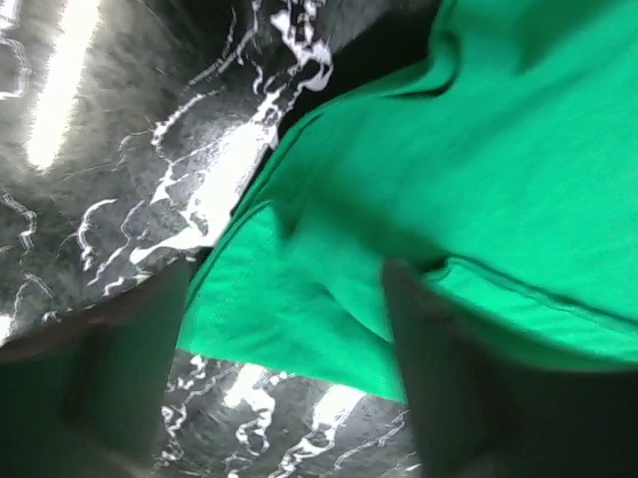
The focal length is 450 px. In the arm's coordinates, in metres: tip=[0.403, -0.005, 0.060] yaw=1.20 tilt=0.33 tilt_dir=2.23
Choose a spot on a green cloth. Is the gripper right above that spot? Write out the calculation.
Green cloth: pixel (492, 166)
Where the gripper would land: (267, 198)
Offset right in the image ≈ 0.099 m
Offset up in the image ≈ 0.007 m
Image right, in the arm's axes = (cos(yaw), sin(yaw)) = (cos(1.20), sin(1.20)) = (0.362, 0.932)
Image up, in the arm's axes = (-sin(yaw), cos(yaw)) = (-0.932, 0.362)
Move = offset right × image right + offset up × image up = 0.099 × (0.362, 0.932) + 0.007 × (-0.932, 0.362) = (0.029, 0.095) m
New position = tip + move = (0.403, -0.005) + (0.029, 0.095) = (0.432, 0.090) m
Length of the move = √(0.029² + 0.095²) = 0.099 m
Lined up (within 0.02 m)? 0.099 ≥ 0.02, so no
